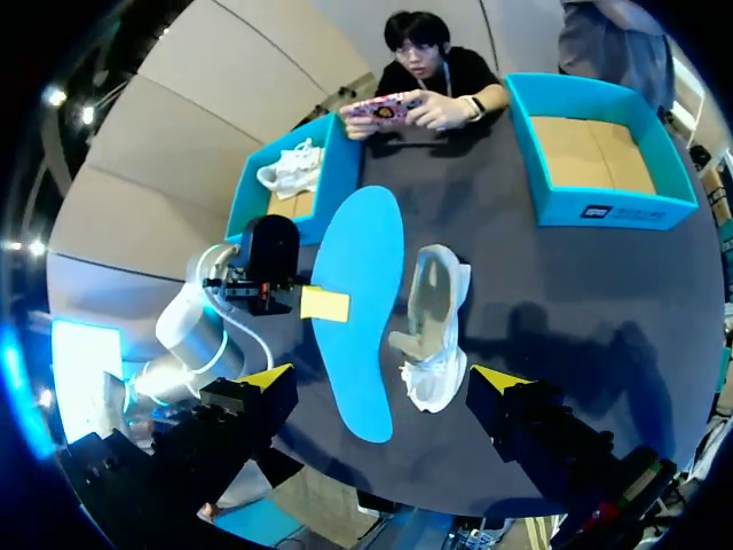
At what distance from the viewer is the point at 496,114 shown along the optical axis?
444mm

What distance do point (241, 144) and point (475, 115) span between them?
7.220 feet

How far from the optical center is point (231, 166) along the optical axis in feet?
5.52

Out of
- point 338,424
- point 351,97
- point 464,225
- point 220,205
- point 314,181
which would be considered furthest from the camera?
point 351,97

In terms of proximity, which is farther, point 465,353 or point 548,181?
point 465,353

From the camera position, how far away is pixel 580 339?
319 mm

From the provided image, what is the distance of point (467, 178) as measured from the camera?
1.507 ft

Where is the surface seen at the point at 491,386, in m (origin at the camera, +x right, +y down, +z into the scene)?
(0.044, 0.042, 0.084)

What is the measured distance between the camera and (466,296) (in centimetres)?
42.9

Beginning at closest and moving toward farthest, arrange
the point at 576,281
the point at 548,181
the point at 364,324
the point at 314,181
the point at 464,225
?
the point at 364,324
the point at 548,181
the point at 576,281
the point at 464,225
the point at 314,181

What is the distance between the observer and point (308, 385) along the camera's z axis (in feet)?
1.83

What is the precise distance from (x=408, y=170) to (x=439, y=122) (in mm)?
167

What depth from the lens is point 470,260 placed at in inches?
17.15

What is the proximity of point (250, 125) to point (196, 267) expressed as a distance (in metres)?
2.19

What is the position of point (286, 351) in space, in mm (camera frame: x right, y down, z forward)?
(-263, 190, 605)

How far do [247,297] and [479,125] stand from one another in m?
0.59

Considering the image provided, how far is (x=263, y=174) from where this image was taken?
1.976 ft

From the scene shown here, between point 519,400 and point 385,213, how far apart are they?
6.50 inches

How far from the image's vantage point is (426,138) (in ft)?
1.70

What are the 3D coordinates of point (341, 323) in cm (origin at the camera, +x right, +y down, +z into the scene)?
(-3.4, 3.5, 19.7)

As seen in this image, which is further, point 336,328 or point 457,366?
point 457,366

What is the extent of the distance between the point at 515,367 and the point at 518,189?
34.5cm

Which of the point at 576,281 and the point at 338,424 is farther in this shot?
the point at 338,424
